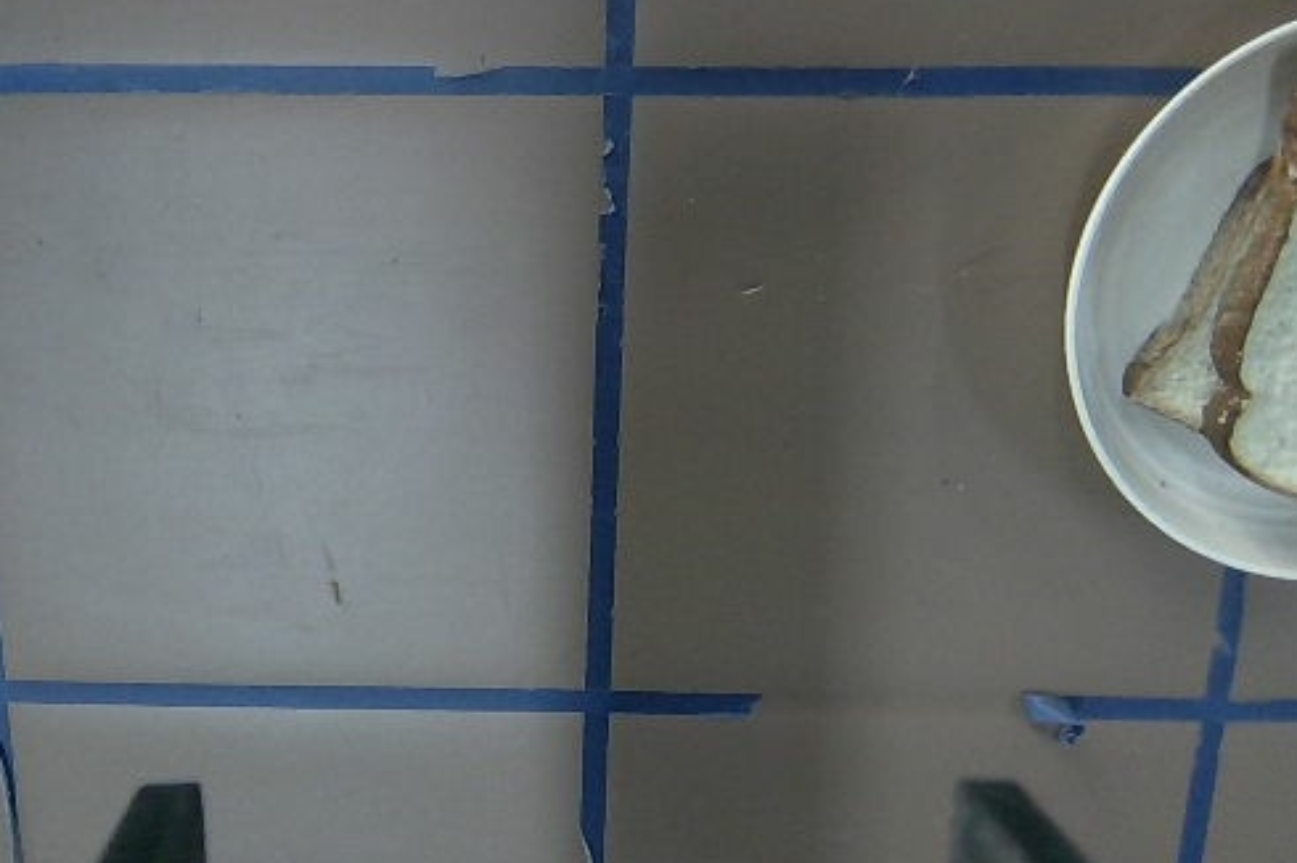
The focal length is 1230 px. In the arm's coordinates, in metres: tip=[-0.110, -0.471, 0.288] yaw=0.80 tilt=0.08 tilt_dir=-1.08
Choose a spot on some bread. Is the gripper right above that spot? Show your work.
Bread: pixel (1226, 366)
Spot straight below the gripper: (531, 368)
Offset right in the image ≈ 0.241 m
Offset up in the image ≈ 0.001 m
Image right, in the arm's axes = (cos(yaw), sin(yaw)) = (cos(0.80), sin(0.80)) = (0.697, 0.717)
Image up, in the arm's axes = (-sin(yaw), cos(yaw)) = (-0.717, 0.697)
Move = offset right * image right + offset up * image up = 0.241 * (0.697, 0.717) + 0.001 * (-0.717, 0.697) = (0.167, 0.173) m
Target = tip + move = (-0.110, -0.471) + (0.167, 0.173) = (0.057, -0.298) m
Distance to move = sqrt(0.167^2 + 0.173^2) = 0.240 m
Lined up (within 0.02 m)? 0.240 >= 0.02, so no
